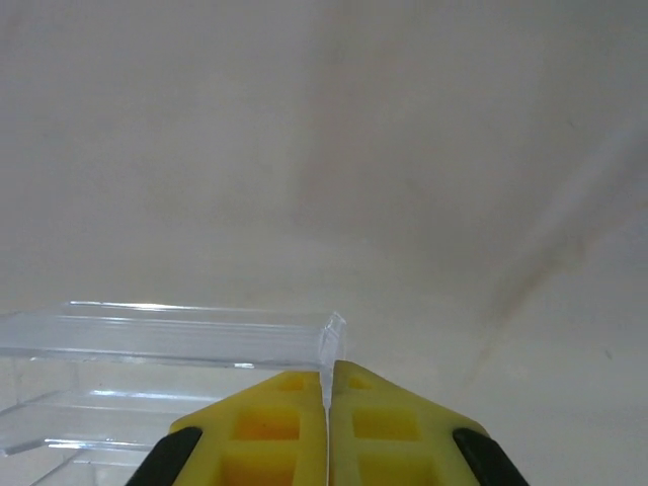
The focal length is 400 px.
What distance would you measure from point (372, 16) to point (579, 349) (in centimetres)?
15.4

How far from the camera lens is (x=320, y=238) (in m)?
0.171

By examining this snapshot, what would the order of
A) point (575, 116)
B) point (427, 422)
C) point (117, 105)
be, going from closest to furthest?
1. point (427, 422)
2. point (575, 116)
3. point (117, 105)

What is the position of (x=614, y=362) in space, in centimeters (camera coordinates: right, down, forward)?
(11.7, 4.8, 15.8)

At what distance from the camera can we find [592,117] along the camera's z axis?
14.1 cm

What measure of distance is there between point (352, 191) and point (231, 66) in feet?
0.236

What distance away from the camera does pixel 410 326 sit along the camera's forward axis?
0.562 ft

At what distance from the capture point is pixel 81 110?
180 millimetres

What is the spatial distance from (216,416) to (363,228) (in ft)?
0.365

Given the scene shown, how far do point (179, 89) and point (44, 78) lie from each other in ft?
0.224

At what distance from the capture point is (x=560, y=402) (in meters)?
0.165

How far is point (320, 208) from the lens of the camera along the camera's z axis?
16.8cm

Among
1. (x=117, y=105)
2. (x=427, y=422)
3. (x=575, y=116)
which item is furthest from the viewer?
(x=117, y=105)

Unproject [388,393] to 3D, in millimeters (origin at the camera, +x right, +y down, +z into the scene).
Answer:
(13, 28, 75)

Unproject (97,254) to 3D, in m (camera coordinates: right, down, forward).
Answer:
(-0.111, 0.006, 0.195)

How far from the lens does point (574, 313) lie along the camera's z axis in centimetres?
15.7

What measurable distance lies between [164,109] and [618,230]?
0.189 metres

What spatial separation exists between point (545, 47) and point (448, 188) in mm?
59

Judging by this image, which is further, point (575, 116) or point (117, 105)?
point (117, 105)

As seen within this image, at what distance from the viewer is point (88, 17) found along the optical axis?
0.170 m

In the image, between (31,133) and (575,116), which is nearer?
(575,116)

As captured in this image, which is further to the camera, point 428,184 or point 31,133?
point 31,133

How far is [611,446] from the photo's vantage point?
165mm
